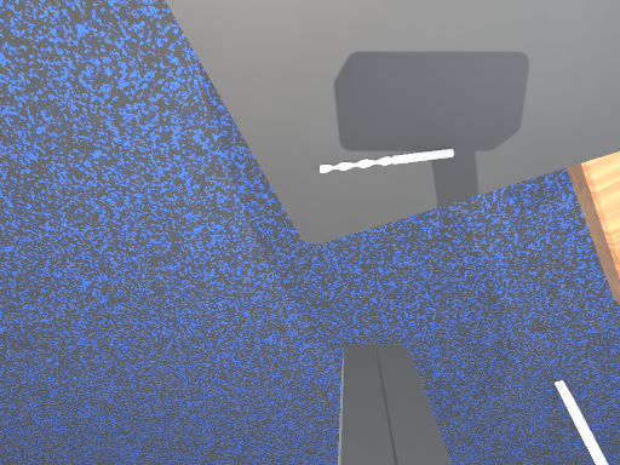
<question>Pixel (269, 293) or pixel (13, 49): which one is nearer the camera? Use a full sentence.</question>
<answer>In this photo, of pixel (269, 293) and pixel (13, 49), the one closer to the camera is pixel (13, 49).</answer>
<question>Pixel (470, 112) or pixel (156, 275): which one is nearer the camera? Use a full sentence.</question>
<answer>In this photo, of pixel (470, 112) and pixel (156, 275), the one closer to the camera is pixel (470, 112).</answer>
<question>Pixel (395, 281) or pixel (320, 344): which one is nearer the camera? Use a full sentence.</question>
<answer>In this photo, of pixel (395, 281) and pixel (320, 344), the one closer to the camera is pixel (395, 281).</answer>
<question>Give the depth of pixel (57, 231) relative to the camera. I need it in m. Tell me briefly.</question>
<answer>The camera sees pixel (57, 231) at a depth of 1.18 meters.</answer>
